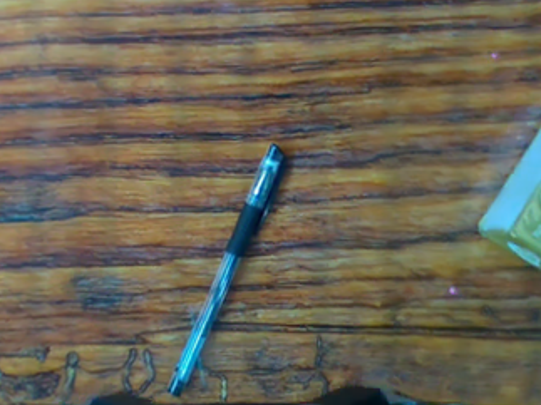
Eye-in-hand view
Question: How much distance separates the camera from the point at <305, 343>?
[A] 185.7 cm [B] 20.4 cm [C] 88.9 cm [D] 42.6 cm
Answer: [D] 42.6 cm

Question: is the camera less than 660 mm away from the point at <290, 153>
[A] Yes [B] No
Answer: [A] Yes

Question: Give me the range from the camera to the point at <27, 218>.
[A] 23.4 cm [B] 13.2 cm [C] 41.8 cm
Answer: [C] 41.8 cm

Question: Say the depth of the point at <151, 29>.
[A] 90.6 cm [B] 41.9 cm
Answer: [B] 41.9 cm

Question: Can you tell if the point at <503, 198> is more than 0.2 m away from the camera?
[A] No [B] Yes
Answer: [B] Yes

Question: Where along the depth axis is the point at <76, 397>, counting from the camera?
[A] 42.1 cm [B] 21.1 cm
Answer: [A] 42.1 cm

